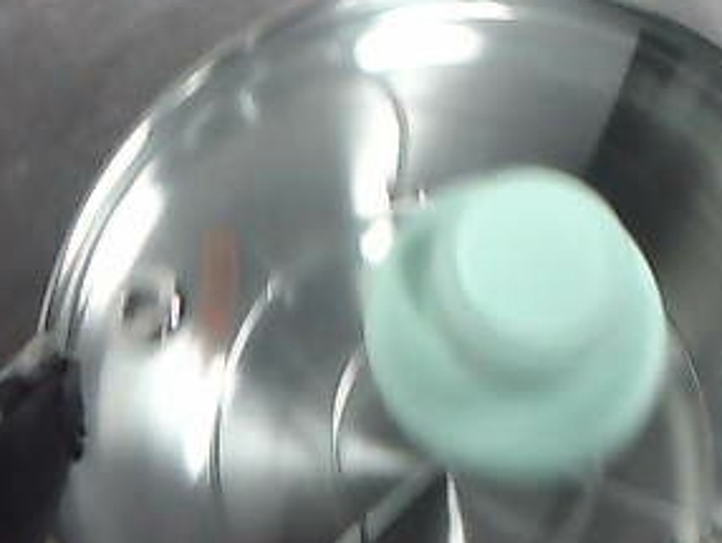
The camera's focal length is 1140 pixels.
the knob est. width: 46 millimetres.
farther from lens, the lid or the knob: The lid.
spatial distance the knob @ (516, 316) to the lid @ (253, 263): 77 millimetres.
